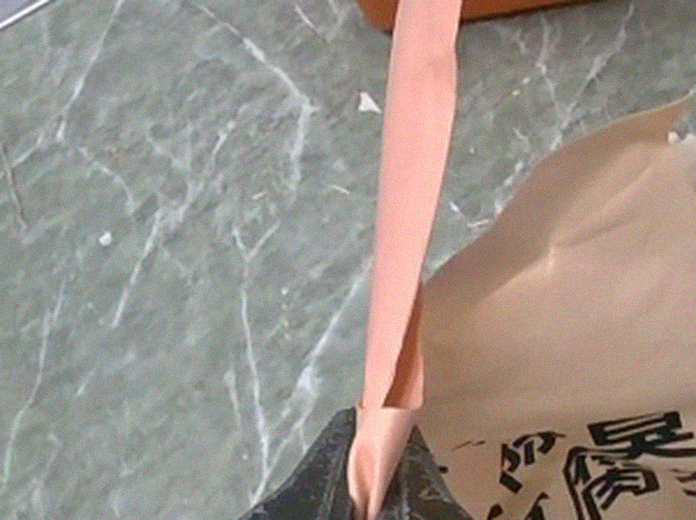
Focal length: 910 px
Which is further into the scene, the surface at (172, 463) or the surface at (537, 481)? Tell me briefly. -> The surface at (172, 463) is further away.
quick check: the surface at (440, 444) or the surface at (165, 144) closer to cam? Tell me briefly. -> The surface at (440, 444) is the nearer one.
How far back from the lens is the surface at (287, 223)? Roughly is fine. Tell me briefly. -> 52 centimetres or so.
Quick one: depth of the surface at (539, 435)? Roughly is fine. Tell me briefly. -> It's about 17 centimetres away.
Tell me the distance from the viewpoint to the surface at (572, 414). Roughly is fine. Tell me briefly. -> Roughly 16 centimetres.
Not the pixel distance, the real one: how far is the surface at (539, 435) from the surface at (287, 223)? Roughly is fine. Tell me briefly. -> Roughly 36 centimetres.
